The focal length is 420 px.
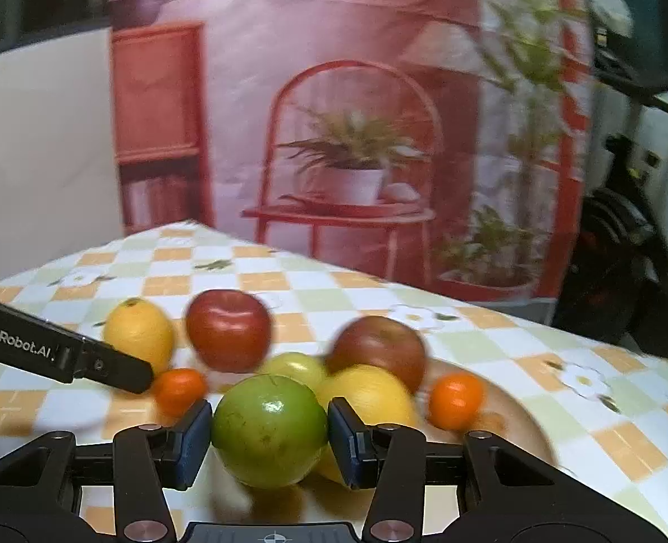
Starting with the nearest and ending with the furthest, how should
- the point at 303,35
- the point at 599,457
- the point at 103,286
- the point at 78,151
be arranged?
1. the point at 599,457
2. the point at 103,286
3. the point at 303,35
4. the point at 78,151

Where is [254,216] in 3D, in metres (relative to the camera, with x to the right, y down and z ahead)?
(-0.178, -0.125, 0.928)

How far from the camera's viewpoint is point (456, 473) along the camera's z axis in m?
0.090

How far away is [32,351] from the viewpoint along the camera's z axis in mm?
125

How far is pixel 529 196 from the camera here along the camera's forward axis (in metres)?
1.058

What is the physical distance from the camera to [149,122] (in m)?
0.788

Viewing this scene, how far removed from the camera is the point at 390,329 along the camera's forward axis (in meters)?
0.257

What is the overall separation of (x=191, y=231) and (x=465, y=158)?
68.8 centimetres

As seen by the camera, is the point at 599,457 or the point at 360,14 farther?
the point at 360,14

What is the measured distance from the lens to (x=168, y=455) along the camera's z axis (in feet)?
0.300

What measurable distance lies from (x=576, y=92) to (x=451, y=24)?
1.413ft

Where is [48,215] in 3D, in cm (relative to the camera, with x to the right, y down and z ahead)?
(-86.0, -19.4, 105.9)

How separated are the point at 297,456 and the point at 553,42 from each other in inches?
48.00

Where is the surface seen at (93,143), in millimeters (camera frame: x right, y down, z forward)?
(-683, -393, 1037)

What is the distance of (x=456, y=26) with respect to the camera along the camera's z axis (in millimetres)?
854

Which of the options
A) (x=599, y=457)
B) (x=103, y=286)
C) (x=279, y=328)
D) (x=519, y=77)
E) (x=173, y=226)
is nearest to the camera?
(x=599, y=457)

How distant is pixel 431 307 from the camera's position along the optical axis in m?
0.437

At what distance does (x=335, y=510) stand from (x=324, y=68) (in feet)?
2.819

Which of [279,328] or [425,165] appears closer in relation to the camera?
[279,328]

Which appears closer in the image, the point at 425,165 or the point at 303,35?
the point at 303,35

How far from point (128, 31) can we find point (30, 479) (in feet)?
3.034

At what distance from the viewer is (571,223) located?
3.645 feet

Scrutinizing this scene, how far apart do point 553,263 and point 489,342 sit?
0.944m
